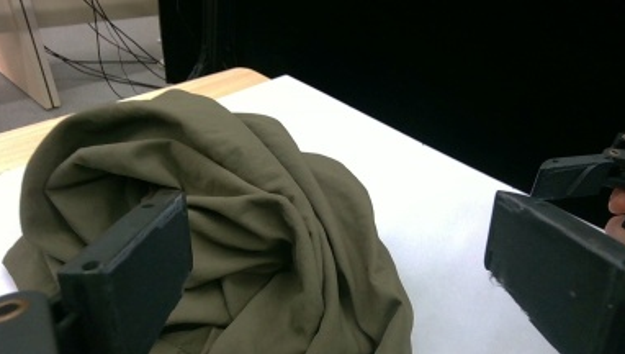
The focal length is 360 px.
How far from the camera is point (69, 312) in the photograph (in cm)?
5.8

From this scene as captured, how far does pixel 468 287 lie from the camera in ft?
1.031

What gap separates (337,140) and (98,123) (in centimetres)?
29.9

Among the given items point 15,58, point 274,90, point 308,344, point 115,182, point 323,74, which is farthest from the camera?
point 15,58

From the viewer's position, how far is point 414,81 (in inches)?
42.52

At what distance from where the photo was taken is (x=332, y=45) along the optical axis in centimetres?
118.1

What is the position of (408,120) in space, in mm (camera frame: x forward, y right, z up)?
(1139, 305, 180)

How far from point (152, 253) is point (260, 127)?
167mm

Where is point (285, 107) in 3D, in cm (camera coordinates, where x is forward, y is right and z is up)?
(50.7, -3.8, 9.9)

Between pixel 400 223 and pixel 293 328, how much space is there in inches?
9.16

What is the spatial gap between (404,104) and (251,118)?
3.145 feet

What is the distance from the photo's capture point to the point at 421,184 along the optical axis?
1.376 ft

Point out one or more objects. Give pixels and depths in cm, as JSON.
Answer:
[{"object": "cloth", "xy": [234, 233], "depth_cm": 17.6}]

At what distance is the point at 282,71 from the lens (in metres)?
1.341

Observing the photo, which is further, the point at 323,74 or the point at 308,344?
the point at 323,74

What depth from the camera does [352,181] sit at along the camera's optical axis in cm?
22.3

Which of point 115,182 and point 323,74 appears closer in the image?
point 115,182

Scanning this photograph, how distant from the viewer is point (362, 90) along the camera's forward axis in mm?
1186
